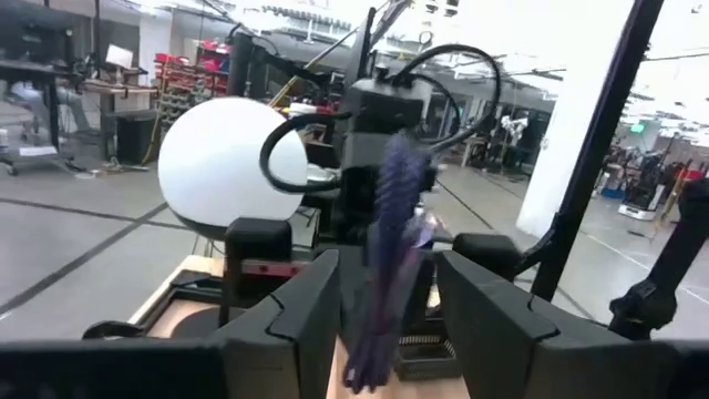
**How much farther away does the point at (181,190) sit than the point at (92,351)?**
16.9 inches

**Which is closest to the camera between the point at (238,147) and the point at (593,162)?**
the point at (238,147)

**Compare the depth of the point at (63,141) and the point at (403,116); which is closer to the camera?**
the point at (403,116)

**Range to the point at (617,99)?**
24.3 inches

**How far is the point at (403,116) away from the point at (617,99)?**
22.4 inches

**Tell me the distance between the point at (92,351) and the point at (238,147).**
18.4 inches

